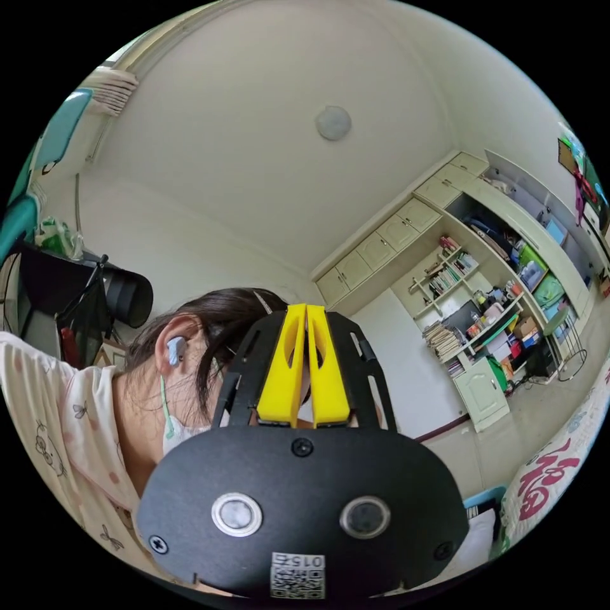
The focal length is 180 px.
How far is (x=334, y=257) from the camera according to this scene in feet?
8.225

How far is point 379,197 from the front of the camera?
6.265 ft

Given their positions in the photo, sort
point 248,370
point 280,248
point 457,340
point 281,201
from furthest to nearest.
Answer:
point 280,248, point 281,201, point 457,340, point 248,370

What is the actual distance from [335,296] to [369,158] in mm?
1786

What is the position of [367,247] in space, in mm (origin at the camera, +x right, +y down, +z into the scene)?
(827, -853, 2256)

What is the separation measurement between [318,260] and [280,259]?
1.893 ft

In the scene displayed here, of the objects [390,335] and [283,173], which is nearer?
[283,173]

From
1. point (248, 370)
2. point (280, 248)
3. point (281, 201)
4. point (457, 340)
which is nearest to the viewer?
point (248, 370)

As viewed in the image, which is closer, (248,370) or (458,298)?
(248,370)

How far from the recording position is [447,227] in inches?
64.90

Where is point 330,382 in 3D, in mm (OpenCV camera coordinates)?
(10, 29, 70)

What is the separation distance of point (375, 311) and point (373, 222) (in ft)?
4.141

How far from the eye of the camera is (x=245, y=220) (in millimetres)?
1876

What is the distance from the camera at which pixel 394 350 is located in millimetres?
2257

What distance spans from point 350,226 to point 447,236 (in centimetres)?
130.3

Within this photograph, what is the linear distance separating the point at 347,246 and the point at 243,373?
2.541 metres

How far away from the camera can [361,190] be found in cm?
179.3

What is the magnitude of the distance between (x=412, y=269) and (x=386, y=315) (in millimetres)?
748

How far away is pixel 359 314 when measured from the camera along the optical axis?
109.14 inches

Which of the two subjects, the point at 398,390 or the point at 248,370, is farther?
the point at 398,390

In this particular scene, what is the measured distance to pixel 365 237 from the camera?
228.2cm

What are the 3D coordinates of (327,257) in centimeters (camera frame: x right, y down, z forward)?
(32.3, -79.4, 260.2)

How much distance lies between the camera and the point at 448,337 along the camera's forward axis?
1.411 meters
